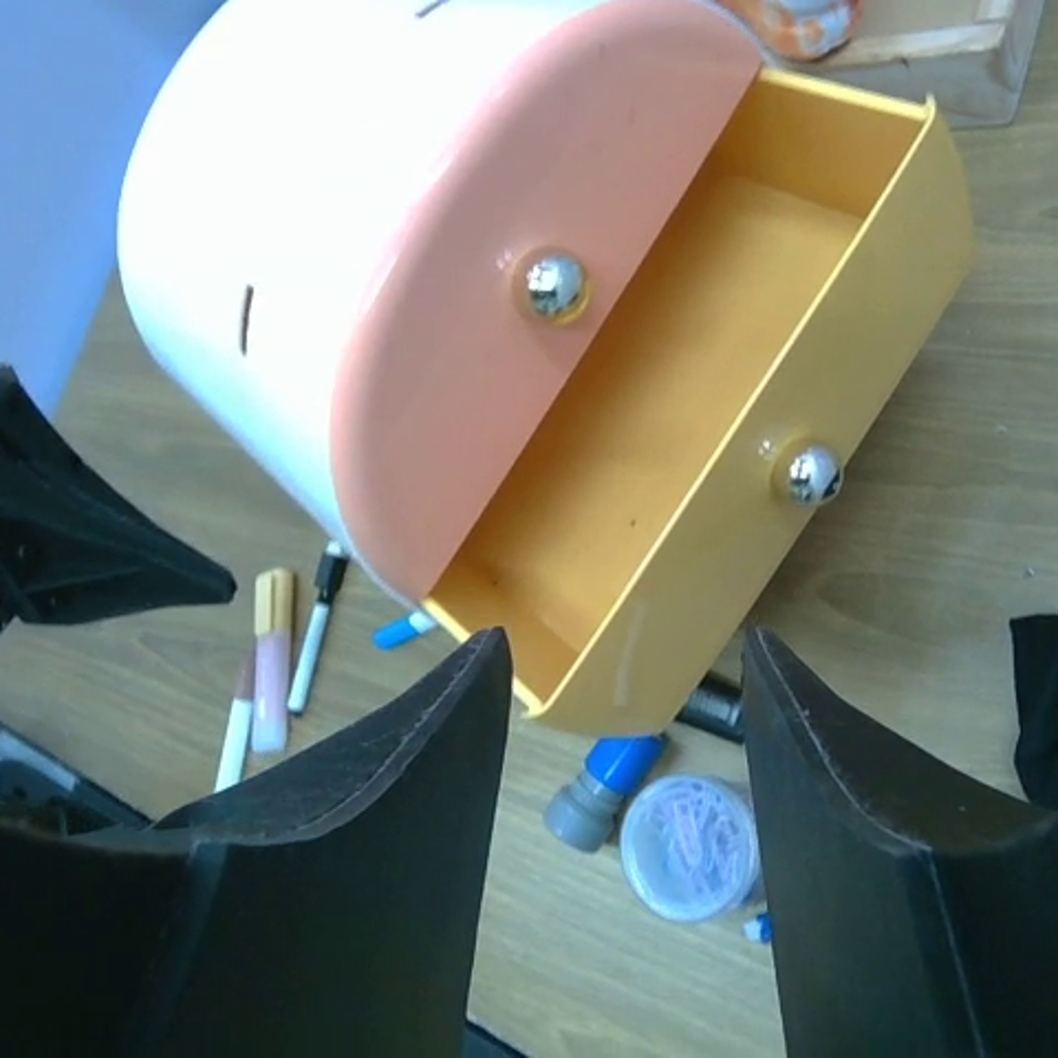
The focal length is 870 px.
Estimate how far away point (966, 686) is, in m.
0.373
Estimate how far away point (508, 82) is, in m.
0.229
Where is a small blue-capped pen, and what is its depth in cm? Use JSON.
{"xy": [404, 629], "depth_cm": 51.1}
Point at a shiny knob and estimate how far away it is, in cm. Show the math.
Location: (812, 468)
Opposite edges: (774, 474), (840, 474)
Apparent size = 840 - 774 = 66 px
True size ≈ 2.2 cm
Distance from the camera = focal length * true size / apparent size = 870 * 2.2 / 66 = 29.0 cm
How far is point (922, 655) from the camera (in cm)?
38.4
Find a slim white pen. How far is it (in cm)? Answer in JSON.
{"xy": [239, 726], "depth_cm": 55.4}
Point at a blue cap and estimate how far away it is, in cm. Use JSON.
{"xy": [620, 761], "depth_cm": 40.7}
